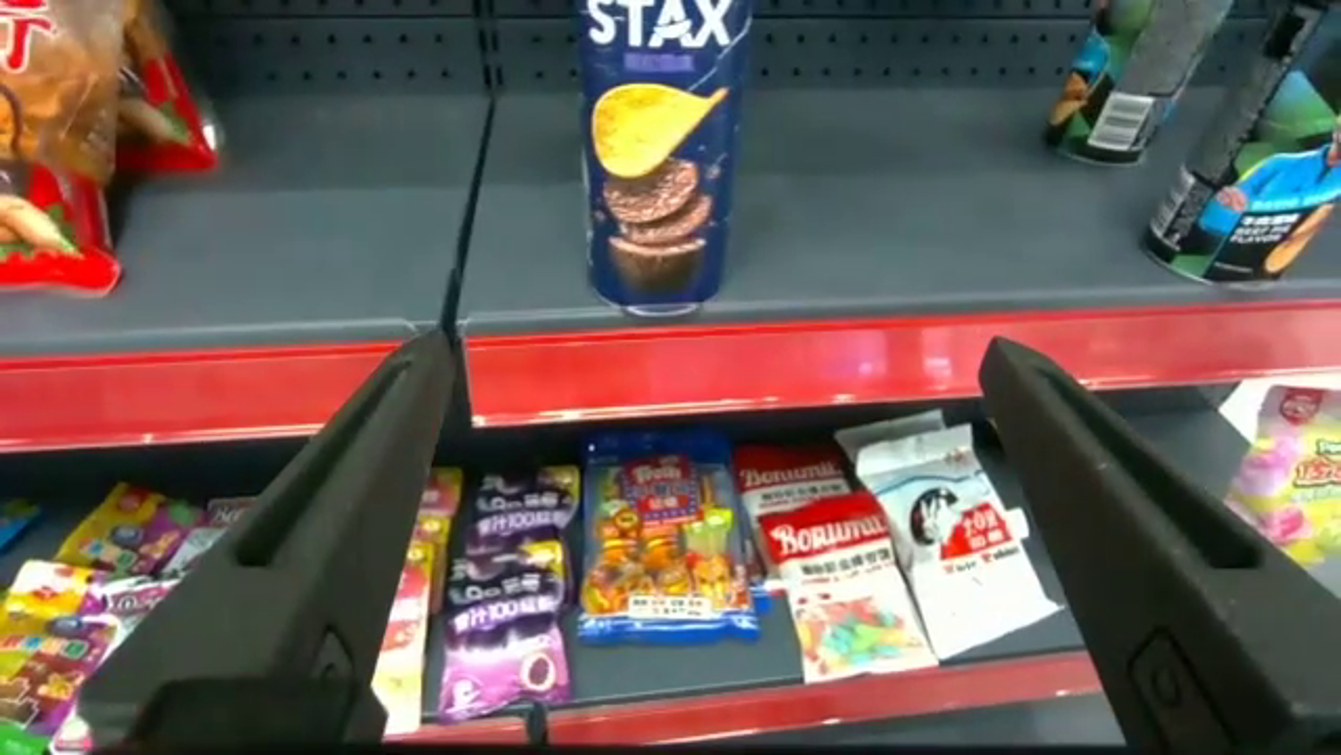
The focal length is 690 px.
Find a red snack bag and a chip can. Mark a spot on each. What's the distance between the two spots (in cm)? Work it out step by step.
Red snack bag: at (170, 137), depth ≈ 40.6 cm
Chip can: at (1147, 38), depth ≈ 40.1 cm
Offset in the image plane ≈ 57.9 cm
Depth offset = 40.6 - 40.1 = 0.5 cm
Total distance = sqrt(offset in the image plane^2 + depth offset^2) = sqrt(57.9^2 + 0.5^2) = 57.9 cm
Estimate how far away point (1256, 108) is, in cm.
31.2
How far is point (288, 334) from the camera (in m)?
0.30
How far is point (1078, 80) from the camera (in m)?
0.44
